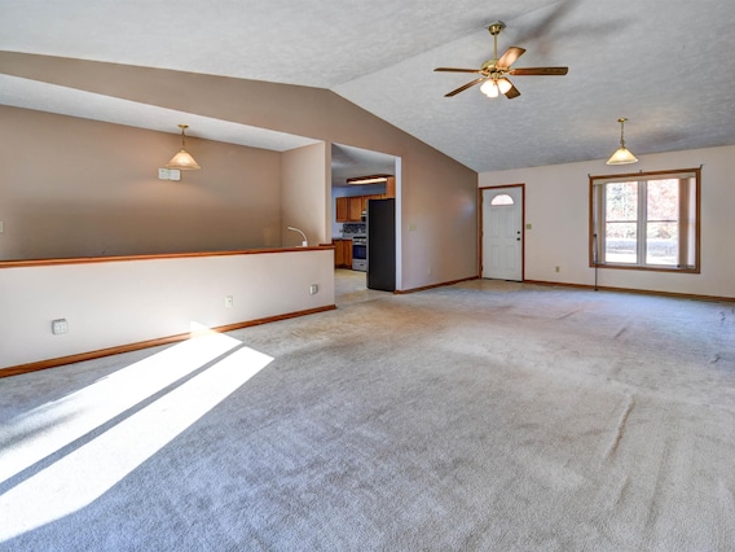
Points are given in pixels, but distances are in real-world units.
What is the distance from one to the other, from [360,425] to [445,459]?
0.57 meters

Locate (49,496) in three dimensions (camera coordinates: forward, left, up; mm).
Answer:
(1818, 1371, -953)

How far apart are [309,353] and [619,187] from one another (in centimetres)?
661

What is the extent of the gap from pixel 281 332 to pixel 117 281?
1674mm

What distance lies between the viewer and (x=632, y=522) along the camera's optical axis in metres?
1.60

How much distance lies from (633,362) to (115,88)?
5260 mm

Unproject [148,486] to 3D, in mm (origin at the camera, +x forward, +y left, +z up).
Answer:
(1887, 986, -947)

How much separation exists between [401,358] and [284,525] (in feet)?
7.13

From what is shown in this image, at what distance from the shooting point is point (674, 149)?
6.60 meters

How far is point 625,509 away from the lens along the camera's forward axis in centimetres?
167

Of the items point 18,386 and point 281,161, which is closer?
point 18,386

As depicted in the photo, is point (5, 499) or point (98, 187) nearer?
point (5, 499)

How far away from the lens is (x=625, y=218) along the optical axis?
739 cm

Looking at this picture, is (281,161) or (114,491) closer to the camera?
(114,491)

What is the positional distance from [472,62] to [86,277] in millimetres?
4526

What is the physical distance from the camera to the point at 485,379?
3.18 meters

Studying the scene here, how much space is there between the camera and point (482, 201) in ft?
29.9

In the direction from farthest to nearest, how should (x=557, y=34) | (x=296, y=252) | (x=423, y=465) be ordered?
(x=296, y=252) > (x=557, y=34) > (x=423, y=465)

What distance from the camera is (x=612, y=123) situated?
590cm

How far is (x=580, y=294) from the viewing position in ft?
23.5

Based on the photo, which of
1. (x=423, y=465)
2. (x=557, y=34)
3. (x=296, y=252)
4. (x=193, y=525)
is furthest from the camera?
(x=296, y=252)

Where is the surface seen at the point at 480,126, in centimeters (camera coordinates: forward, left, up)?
(652, -179, 236)

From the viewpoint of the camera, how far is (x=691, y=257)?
671cm
